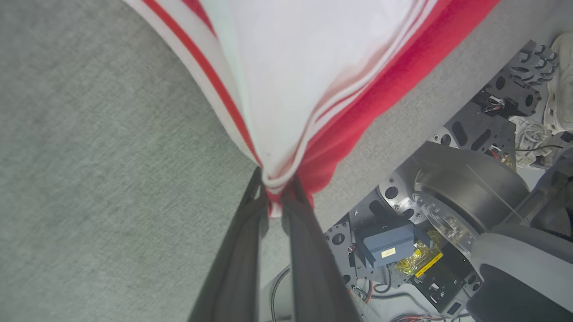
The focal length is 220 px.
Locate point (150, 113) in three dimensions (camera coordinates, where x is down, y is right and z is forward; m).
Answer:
(-0.018, -0.062, 0.098)

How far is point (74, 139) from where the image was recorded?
0.093 m

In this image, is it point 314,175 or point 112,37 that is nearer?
point 112,37

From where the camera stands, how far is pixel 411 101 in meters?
0.135

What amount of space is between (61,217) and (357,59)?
16.3 cm

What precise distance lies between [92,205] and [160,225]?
33 mm

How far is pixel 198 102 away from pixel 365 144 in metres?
0.098

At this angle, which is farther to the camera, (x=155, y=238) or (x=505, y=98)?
(x=505, y=98)

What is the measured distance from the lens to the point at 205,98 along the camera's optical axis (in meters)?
0.102

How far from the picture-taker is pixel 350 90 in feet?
0.332

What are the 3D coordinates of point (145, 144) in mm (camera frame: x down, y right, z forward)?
(-5, -67, 102)

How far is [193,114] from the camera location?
0.103m

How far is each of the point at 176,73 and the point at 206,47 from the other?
0.78 inches

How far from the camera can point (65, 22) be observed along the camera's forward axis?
0.080 meters

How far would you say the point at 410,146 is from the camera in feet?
0.480

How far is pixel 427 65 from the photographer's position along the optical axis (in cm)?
11.6

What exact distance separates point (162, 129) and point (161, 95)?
0.016 meters

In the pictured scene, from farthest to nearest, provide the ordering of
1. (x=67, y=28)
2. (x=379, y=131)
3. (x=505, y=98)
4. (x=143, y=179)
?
(x=505, y=98), (x=379, y=131), (x=143, y=179), (x=67, y=28)

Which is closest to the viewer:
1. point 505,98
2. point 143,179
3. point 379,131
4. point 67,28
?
point 67,28

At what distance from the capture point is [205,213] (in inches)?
4.82

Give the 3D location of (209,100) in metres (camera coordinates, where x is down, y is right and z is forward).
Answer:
(-0.025, -0.036, 0.101)

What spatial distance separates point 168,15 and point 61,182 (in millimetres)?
91

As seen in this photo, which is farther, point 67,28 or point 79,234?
point 79,234
